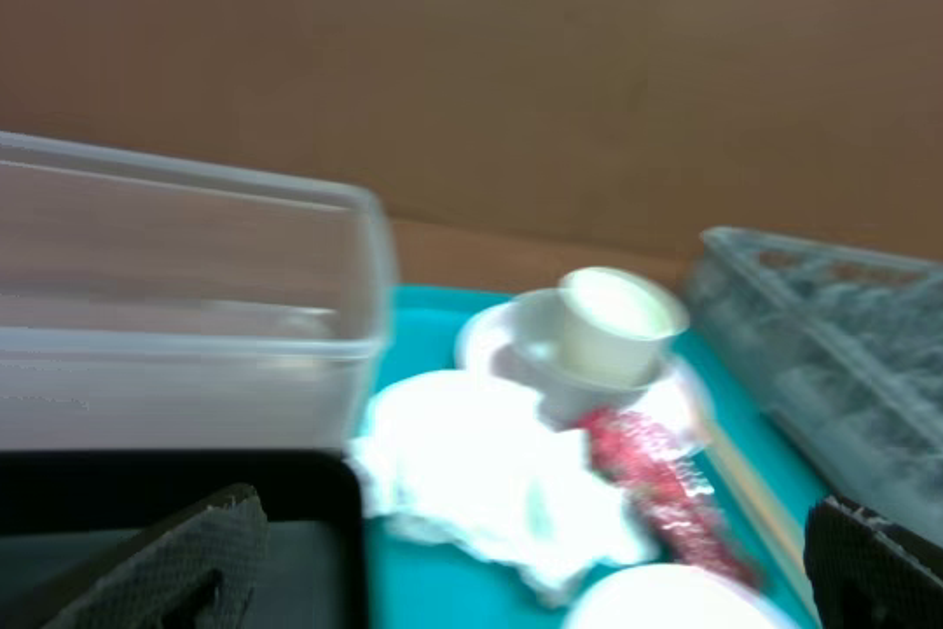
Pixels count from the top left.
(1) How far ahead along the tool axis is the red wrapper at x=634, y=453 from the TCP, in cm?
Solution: approx. 18.6 cm
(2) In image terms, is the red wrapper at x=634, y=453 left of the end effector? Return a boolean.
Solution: false
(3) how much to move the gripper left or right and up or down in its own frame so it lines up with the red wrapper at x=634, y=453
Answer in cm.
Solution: right 5.6 cm and down 14.1 cm
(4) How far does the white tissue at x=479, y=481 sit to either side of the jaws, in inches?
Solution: left 1.1 in
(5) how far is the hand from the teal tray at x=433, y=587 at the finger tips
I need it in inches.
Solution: approx. 7.9 in
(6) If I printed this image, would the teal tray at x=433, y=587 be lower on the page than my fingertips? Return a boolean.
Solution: true
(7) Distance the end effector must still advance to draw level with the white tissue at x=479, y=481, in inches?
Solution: approx. 5.8 in
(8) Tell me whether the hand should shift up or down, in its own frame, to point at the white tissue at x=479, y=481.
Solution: down
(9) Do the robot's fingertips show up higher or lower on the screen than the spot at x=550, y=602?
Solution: higher
